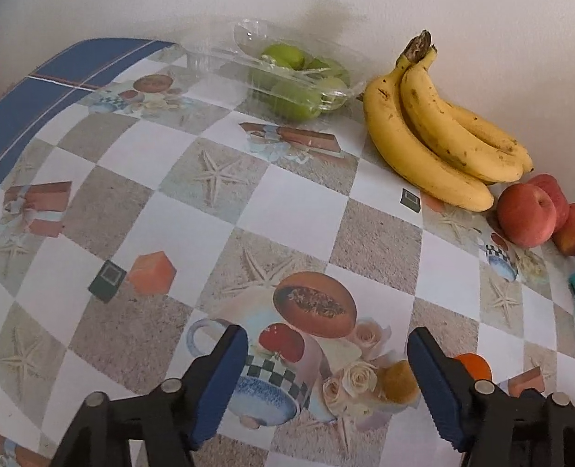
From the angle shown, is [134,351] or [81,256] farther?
[81,256]

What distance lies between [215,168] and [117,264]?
3.94 inches

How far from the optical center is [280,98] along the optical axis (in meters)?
0.242

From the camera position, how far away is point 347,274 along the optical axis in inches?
7.21

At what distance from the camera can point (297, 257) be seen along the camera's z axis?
18.4 centimetres

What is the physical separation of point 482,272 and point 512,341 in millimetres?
70

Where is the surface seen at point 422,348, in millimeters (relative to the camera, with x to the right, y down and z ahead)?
(50, 43, 91)

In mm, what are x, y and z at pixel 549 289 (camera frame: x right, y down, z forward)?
(298, 59, 217)

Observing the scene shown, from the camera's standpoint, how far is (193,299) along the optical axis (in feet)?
0.519

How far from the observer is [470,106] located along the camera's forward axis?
282 millimetres

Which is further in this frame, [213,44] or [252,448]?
[213,44]

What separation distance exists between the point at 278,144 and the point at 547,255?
0.356 meters

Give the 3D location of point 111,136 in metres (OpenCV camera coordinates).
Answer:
(-0.158, -0.087, 0.206)

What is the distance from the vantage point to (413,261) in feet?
0.646

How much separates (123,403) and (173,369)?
82mm

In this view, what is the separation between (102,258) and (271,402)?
13.7 cm

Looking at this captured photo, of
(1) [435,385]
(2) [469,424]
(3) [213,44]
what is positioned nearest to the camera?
(2) [469,424]

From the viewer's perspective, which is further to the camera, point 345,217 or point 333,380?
point 345,217

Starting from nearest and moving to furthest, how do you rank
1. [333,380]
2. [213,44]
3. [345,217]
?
[333,380], [345,217], [213,44]

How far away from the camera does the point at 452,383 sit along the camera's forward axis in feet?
0.221

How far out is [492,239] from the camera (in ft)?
0.768

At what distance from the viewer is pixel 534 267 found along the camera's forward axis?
22.9 cm

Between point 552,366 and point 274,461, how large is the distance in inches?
10.84
